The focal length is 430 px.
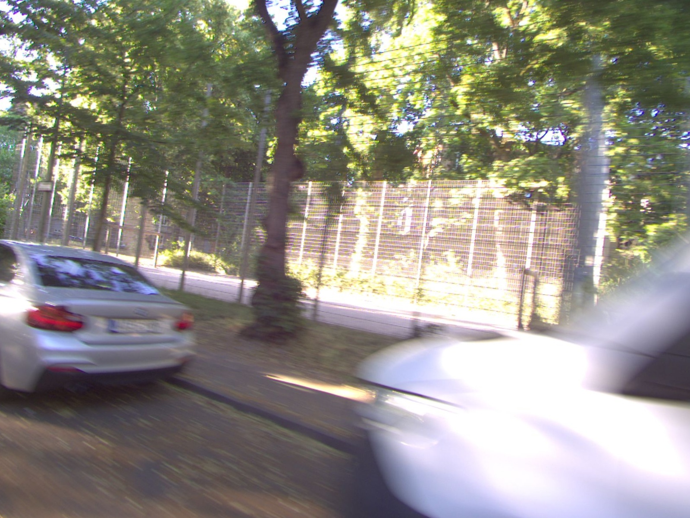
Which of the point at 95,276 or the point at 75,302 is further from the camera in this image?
the point at 95,276

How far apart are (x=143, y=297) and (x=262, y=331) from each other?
2839 mm

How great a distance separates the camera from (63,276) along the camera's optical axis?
4028 mm

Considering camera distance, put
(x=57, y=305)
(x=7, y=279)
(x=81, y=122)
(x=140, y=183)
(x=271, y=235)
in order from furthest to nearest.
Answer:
(x=140, y=183) > (x=81, y=122) > (x=271, y=235) > (x=7, y=279) > (x=57, y=305)

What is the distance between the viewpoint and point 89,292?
3961mm

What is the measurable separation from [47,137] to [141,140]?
1.92m

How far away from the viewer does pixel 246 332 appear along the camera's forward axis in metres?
7.45

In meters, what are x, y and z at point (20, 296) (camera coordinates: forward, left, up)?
(3.64, 2.81, -0.31)

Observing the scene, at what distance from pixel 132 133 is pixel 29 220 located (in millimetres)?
12724

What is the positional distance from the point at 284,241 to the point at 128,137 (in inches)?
232

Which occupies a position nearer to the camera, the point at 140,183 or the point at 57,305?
the point at 57,305

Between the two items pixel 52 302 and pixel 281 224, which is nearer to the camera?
pixel 52 302

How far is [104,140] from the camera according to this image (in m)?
10.9

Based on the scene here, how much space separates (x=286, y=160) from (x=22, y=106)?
7430 mm

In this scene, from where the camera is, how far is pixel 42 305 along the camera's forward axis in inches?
136

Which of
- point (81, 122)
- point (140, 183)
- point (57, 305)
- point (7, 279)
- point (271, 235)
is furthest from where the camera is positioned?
point (140, 183)

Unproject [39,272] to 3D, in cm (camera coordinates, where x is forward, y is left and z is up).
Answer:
(389, 282, -12)

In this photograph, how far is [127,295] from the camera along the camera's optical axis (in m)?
4.15

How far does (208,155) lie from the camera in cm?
1273

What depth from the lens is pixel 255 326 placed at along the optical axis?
7.46 m

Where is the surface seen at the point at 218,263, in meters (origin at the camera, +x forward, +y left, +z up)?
(29.14, 8.73, -0.35)

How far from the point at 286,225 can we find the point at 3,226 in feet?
82.9

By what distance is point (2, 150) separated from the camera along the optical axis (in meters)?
52.7
